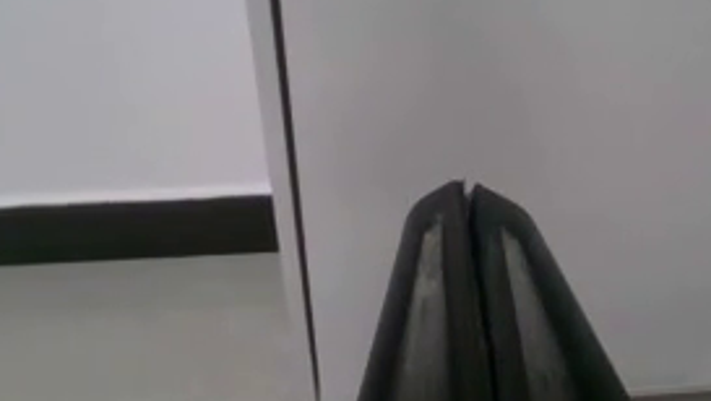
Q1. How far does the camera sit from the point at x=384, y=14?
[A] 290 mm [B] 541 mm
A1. [A] 290 mm

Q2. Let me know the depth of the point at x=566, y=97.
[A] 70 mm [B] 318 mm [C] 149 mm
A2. [B] 318 mm

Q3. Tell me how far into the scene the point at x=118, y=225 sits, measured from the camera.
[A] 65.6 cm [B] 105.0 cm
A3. [A] 65.6 cm

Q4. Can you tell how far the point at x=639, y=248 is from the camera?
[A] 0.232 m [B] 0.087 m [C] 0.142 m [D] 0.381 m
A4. [D] 0.381 m

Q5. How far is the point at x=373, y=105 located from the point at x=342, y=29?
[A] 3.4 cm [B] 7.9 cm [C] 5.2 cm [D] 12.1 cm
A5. [A] 3.4 cm

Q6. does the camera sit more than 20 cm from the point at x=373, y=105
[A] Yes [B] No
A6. [A] Yes

